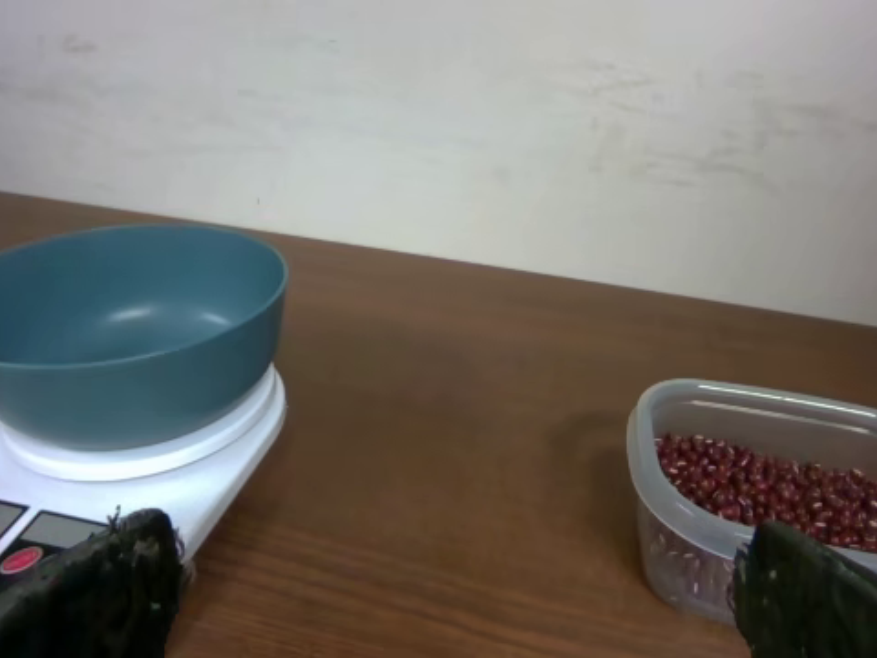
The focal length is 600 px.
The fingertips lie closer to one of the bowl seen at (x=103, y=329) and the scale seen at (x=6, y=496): the scale.
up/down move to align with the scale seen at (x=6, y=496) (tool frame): 4.7 inches down.
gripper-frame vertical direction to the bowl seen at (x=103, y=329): Down.
